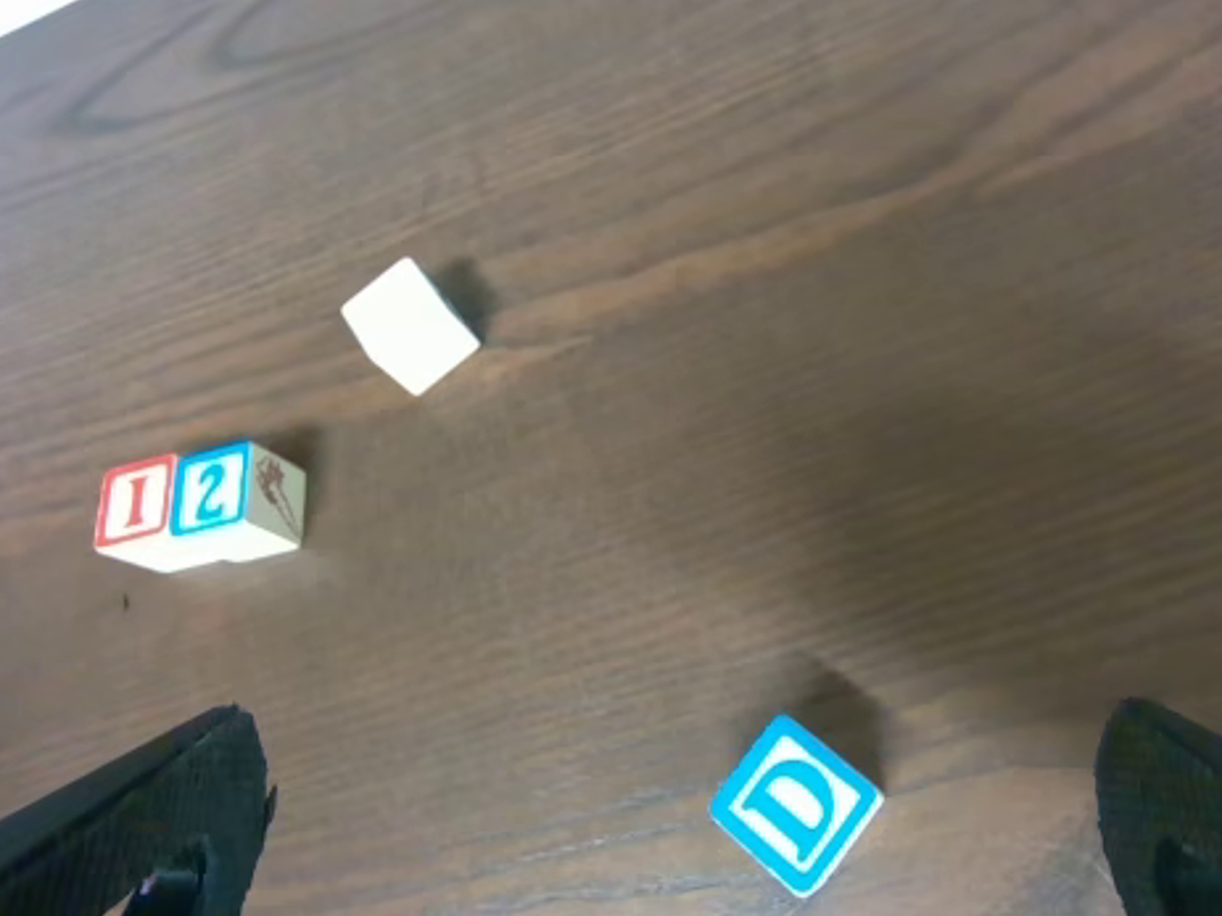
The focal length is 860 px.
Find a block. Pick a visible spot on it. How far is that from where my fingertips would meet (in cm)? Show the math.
Where the fingertips would meet: at (665, 773), depth ≈ 9.5 cm
Block: at (795, 803), depth ≈ 19.9 cm
Ahead = object depth - fingertip depth = 19.9 - 9.5 = 10.4 cm
Right of the fingertips ≈ 3.0 cm
Down from the fingertips ≈ 4.6 cm
Total distance = √(ahead² + right² + down²) = √(10.4² + 3.0² + 4.6²) = 11.8 cm
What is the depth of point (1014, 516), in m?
0.240
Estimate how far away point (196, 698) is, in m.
0.288
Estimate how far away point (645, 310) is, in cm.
29.9
